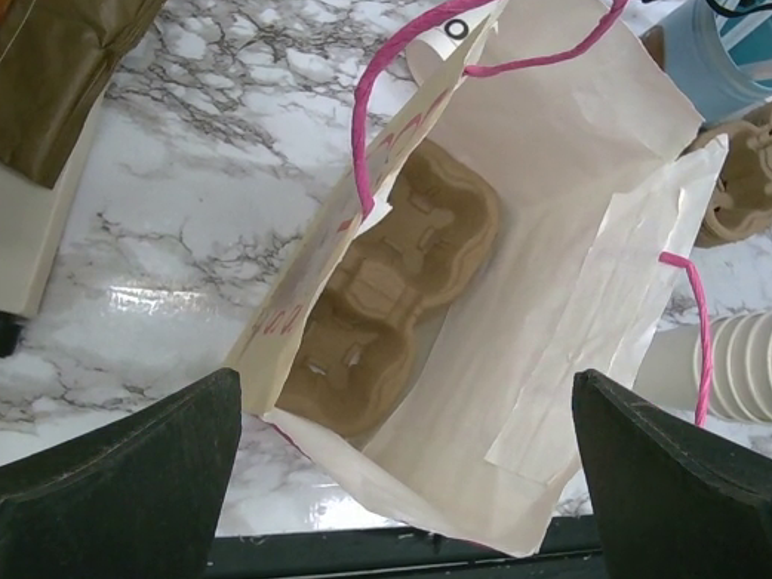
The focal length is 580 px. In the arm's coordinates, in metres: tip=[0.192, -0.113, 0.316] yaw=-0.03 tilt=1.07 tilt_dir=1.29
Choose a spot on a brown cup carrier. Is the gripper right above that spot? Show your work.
Brown cup carrier: pixel (403, 270)
Spot straight below the gripper: (257, 389)
Gap right in the picture ≈ 0.095 m
Gap up in the picture ≈ 0.087 m
Picture right, in the arm's axes = (cos(yaw), sin(yaw)) = (cos(-0.03), sin(-0.03)) = (1.000, -0.030)
Picture up, in the arm's axes = (-sin(yaw), cos(yaw)) = (0.030, 1.000)
Move = gap right * picture right + gap up * picture up = 0.095 * (1.000, -0.030) + 0.087 * (0.030, 1.000) = (0.098, 0.084) m
Goal = tip + move = (0.192, -0.113) + (0.098, 0.084) = (0.290, -0.029) m
Distance to move = sqrt(0.098^2 + 0.084^2) = 0.129 m
Lined up (within 0.02 m)? 0.129 >= 0.02, so no
